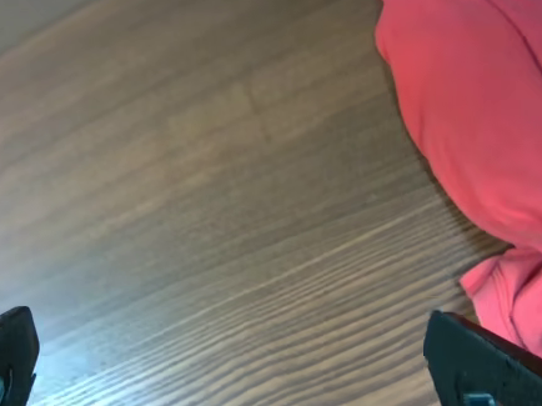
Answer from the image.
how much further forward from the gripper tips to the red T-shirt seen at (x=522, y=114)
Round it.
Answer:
25cm
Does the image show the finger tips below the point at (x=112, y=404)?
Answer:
no
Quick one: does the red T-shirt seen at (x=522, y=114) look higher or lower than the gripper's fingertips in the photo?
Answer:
higher
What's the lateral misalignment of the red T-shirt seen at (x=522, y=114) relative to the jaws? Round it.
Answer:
23cm to the right
